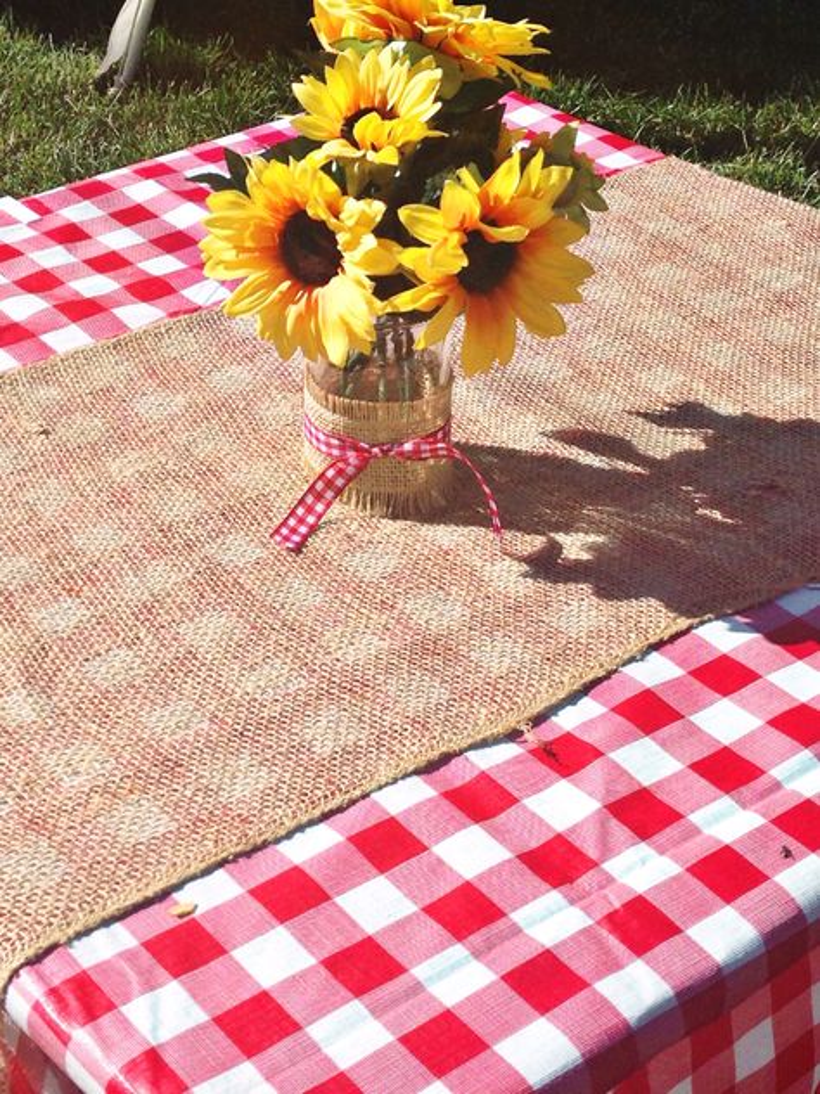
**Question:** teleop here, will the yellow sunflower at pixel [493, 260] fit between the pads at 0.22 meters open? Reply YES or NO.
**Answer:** YES.

